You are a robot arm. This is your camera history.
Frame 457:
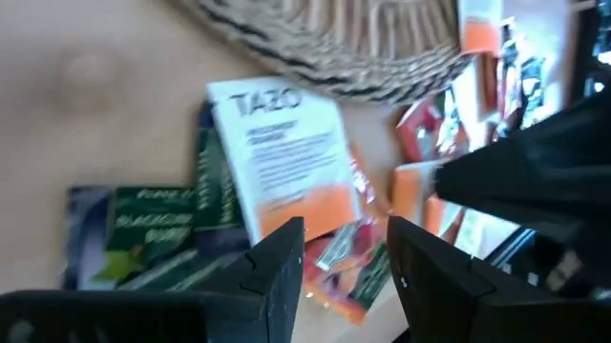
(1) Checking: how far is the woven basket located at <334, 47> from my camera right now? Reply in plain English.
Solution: Estimated at 16.5 cm.
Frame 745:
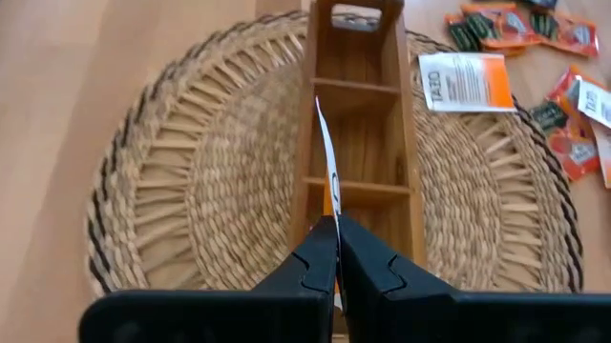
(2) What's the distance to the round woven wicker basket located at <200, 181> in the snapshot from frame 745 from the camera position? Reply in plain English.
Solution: Maybe 23.2 cm.
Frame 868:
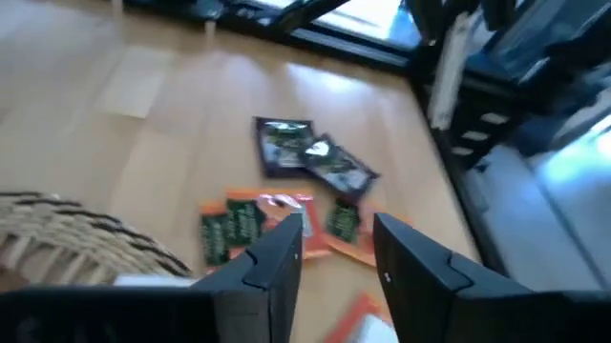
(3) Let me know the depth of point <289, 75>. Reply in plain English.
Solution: Roughly 39.4 cm from the viewpoint.
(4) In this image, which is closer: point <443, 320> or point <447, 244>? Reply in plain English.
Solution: That's point <443, 320>.
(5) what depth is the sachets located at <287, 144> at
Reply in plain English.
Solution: It's 31.4 cm away.
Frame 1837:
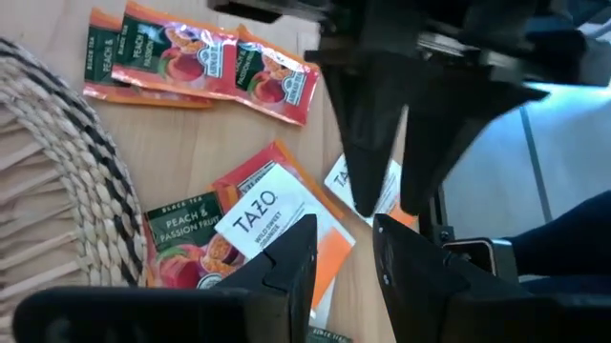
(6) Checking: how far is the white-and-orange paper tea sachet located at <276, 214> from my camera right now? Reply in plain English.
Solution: Depth: 20.2 cm.
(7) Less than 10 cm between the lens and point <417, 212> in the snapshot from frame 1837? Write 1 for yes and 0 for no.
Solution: 0
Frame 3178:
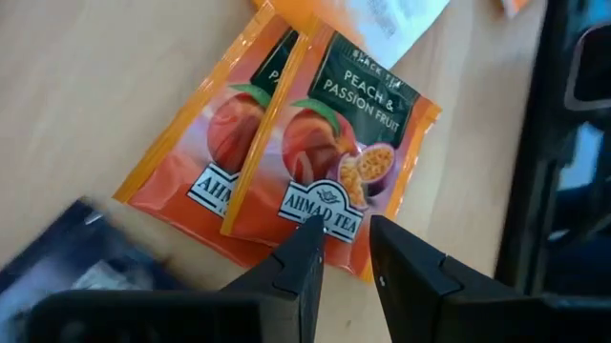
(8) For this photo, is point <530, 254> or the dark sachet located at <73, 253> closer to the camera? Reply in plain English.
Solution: The closer one is the dark sachet located at <73, 253>.
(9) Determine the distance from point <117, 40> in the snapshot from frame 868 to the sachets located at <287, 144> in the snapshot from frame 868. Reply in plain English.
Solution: It comes to 22.5 cm.
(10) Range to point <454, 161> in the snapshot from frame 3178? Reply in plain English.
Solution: It's 14.3 cm away.
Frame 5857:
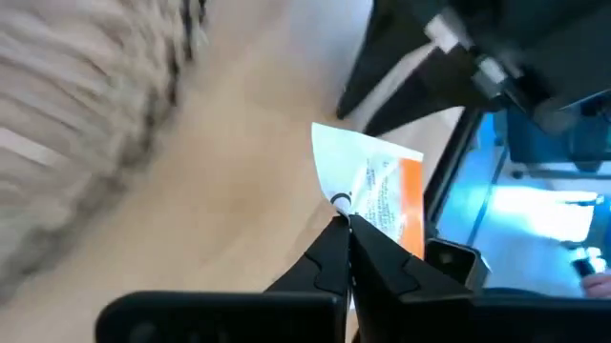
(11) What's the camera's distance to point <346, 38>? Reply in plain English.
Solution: Approximately 20.5 cm.
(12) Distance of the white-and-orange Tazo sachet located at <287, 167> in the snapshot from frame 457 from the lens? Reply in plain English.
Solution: About 15.1 cm from the camera.
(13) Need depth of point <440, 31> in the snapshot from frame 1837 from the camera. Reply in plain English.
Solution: Close to 12.1 cm.
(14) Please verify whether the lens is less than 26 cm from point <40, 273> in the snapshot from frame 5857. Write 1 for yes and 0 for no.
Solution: 1
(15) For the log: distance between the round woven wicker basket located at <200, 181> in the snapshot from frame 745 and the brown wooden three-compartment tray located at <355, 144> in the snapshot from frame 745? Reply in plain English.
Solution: 12.4 cm
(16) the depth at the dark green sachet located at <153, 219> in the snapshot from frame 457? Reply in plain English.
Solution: It's 12.3 cm away.
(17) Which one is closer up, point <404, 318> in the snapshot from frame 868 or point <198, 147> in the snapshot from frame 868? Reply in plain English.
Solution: It's point <404, 318> in the snapshot from frame 868.
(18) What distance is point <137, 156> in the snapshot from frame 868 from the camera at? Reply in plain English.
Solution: Looks like 25.6 cm.
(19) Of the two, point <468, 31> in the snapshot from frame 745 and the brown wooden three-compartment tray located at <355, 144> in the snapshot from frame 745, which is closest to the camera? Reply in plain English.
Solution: Going with the brown wooden three-compartment tray located at <355, 144> in the snapshot from frame 745.
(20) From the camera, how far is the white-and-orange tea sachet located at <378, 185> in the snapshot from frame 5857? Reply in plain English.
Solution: It's about 12.9 cm away.
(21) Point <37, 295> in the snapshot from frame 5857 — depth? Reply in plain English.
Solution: Estimated at 12.1 cm.
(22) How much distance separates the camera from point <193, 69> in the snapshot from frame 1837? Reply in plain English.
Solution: Estimated at 21.2 cm.
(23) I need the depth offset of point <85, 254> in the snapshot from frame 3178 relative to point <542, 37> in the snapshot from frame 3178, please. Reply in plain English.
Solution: Something like -7.3 cm.
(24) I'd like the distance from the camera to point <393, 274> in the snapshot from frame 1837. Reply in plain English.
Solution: I'd estimate 8.4 cm.
